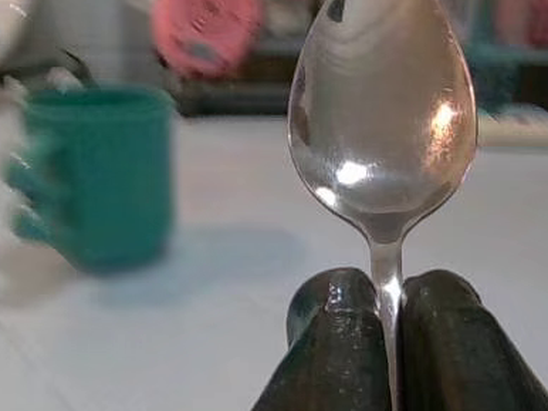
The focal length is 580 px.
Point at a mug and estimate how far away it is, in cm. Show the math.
Pixel: (102, 172)
Edge pixels: (21, 146), (174, 189)
Size in pixels = sqrt((174 - 21)**2 + (189 - 146)**2) = 159 px
True size ~ 7.9 cm
Depth = focal length * true size / size in pixels = 580 * 7.9 / 159 = 28.8 cm
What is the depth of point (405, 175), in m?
0.12
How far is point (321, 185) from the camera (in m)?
0.12
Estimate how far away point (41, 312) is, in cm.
29.9
